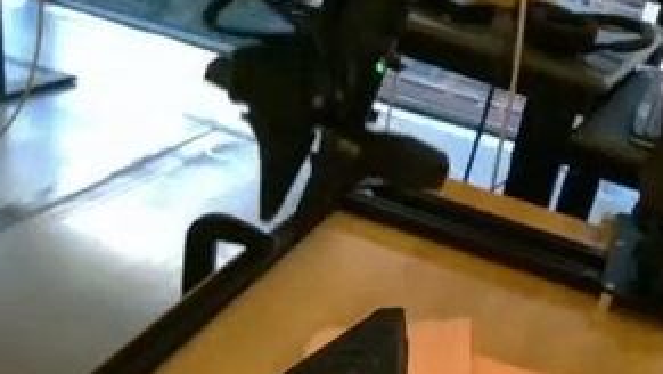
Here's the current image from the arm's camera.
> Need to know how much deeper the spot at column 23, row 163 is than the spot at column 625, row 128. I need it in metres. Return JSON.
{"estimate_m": 1.56}
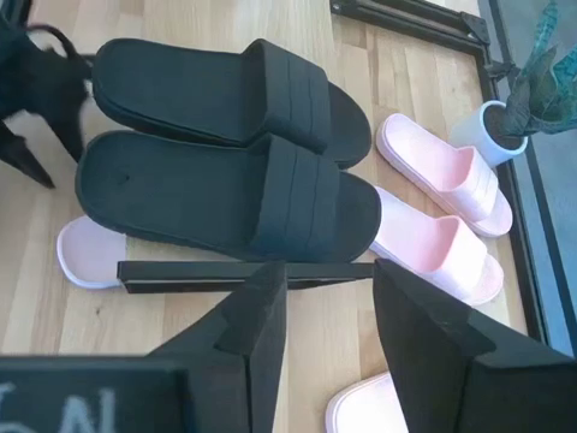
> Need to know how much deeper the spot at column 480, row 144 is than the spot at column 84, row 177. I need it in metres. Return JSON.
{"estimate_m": 0.32}
